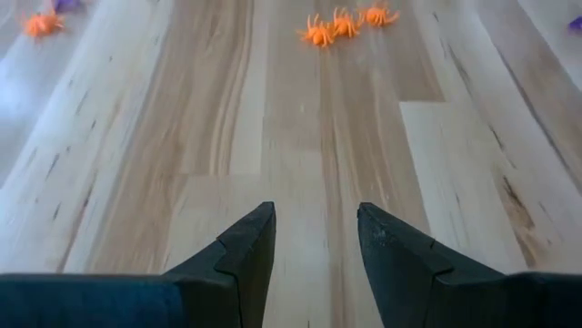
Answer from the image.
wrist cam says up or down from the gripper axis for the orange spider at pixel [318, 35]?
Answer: Up
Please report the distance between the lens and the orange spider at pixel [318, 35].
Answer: Roughly 8.7 inches
